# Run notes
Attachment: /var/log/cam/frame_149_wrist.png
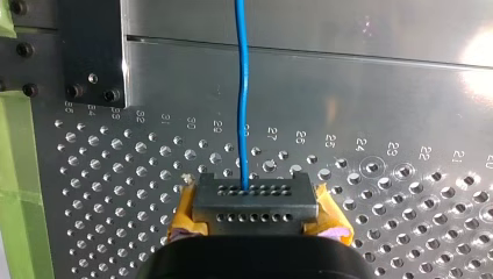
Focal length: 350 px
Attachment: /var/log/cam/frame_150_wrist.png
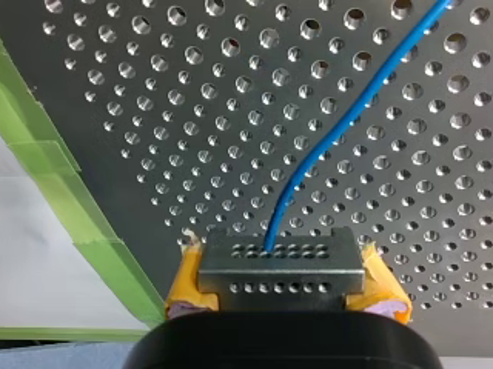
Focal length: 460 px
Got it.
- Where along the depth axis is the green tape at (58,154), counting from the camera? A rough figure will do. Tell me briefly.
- Maybe 31 cm.
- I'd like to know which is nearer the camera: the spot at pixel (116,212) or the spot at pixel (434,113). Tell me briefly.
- The spot at pixel (434,113), I think.
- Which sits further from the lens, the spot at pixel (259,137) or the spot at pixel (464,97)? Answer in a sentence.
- It's the spot at pixel (259,137).
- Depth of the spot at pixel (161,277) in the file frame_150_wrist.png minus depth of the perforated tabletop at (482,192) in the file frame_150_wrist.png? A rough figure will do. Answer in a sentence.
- The spot at pixel (161,277) in the file frame_150_wrist.png sits 12 cm further back.
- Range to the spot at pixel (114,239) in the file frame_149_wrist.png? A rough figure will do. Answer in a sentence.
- The camera is 30 cm from the spot at pixel (114,239) in the file frame_149_wrist.png.
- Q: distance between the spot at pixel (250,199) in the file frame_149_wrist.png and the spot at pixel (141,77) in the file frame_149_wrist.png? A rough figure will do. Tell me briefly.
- Just about 17 cm.
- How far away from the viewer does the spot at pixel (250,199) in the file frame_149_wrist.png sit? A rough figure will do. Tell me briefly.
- Roughly 12 cm from the viewpoint.
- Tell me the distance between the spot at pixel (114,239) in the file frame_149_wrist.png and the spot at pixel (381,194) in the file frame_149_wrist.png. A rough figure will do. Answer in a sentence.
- It comes to 22 cm.
